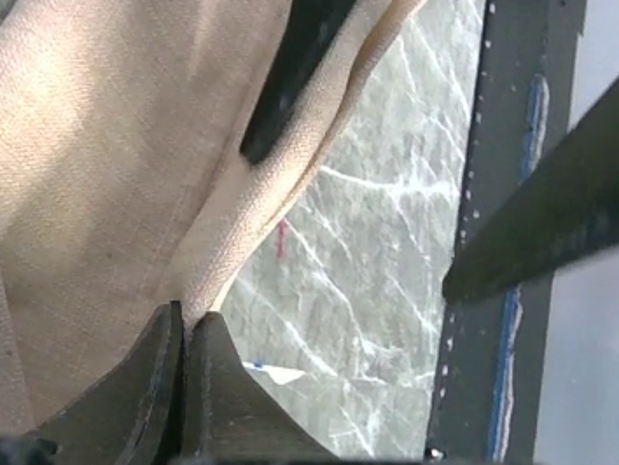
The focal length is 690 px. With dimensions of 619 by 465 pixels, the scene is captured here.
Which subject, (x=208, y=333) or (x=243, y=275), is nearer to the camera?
(x=208, y=333)

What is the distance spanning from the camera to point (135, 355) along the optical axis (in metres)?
0.11

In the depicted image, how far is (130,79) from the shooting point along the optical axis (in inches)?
7.33

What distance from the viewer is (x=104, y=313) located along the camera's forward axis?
0.18 metres

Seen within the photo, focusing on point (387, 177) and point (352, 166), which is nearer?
point (352, 166)

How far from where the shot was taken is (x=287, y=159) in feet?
0.52

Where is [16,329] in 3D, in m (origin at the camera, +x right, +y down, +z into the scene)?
(-0.071, 0.024, 0.159)

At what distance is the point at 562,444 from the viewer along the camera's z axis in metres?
0.47

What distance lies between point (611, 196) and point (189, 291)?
82 millimetres

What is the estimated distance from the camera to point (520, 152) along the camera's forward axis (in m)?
0.41

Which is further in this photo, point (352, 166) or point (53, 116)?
point (352, 166)

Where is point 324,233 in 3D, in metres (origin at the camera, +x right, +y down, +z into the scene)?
(0.005, 0.000, 0.273)

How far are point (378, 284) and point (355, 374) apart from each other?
4.1cm

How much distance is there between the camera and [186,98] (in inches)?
7.72

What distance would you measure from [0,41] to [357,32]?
87 mm

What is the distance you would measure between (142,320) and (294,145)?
6.6cm

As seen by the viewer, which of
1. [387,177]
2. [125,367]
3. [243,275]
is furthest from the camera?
[387,177]

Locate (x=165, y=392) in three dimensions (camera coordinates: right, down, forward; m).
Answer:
(-0.021, 0.023, 0.095)

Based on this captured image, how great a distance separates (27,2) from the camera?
16.6 centimetres

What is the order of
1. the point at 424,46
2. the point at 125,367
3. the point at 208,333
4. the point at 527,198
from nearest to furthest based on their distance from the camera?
1. the point at 125,367
2. the point at 208,333
3. the point at 527,198
4. the point at 424,46

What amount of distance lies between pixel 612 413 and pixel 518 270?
1.528 feet

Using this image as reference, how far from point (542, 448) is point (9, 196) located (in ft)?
1.26

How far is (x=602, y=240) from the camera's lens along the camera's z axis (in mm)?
132
